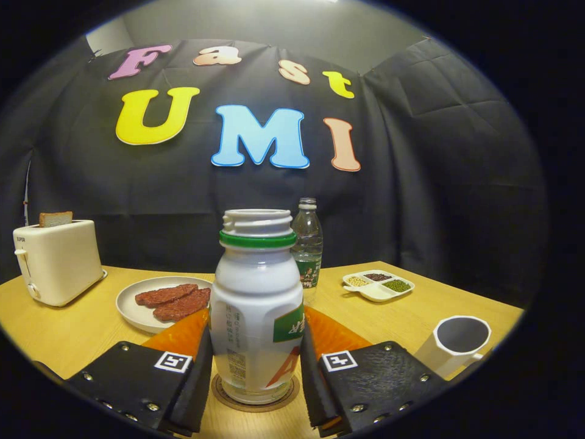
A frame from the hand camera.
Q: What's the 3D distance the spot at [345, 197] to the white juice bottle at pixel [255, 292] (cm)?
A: 76.0 cm.
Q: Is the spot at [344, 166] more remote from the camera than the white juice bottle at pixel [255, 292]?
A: Yes.
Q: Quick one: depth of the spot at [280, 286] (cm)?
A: 9.3 cm.
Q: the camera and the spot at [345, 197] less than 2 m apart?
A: Yes.
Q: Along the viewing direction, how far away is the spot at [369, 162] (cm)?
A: 84.2 cm.
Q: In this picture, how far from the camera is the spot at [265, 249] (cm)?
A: 9.2 cm.
